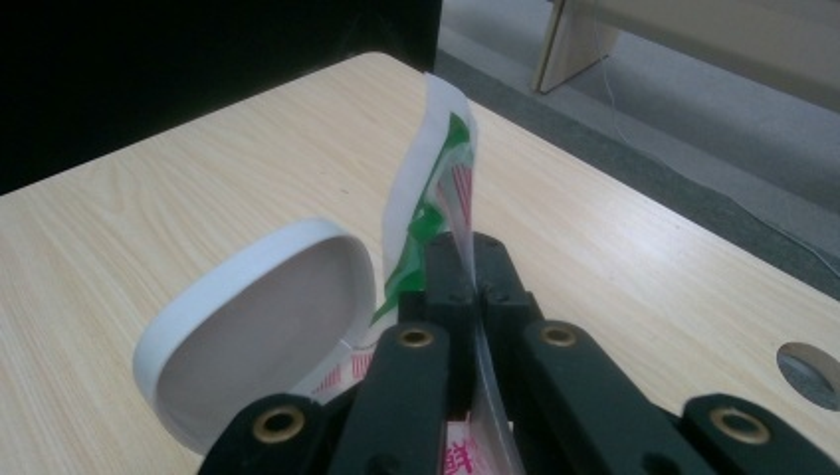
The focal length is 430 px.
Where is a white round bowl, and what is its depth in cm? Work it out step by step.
Location: (258, 327)
Opposite edges: (150, 402), (368, 257)
Span in pixels = sqrt((368 - 150)^2 + (402 - 257)^2) = 262 px
Actual span: about 7.2 cm
Distance = focal length * actual span / span in pixels = 430 * 7.2 / 262 = 11.8 cm
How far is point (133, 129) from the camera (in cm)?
66.6
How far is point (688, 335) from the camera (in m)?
0.310
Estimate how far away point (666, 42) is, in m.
1.323
